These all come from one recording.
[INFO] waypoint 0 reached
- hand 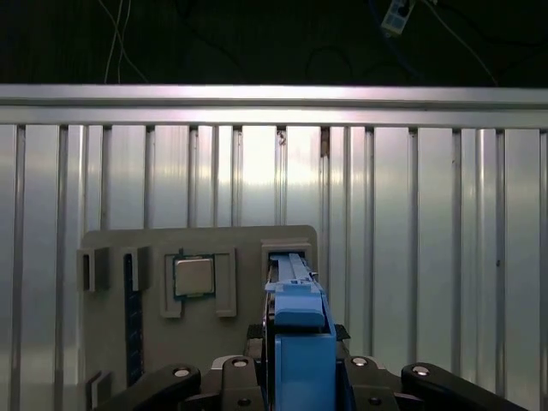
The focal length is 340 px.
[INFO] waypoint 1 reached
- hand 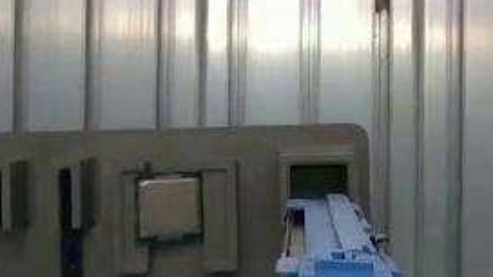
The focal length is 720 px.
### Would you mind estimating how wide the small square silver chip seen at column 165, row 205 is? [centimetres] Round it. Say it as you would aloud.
three centimetres

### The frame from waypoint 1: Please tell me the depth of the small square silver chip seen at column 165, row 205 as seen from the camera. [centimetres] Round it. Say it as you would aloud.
thirty-eight centimetres

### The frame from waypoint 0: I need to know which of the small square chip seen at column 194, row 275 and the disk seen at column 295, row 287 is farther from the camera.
the small square chip

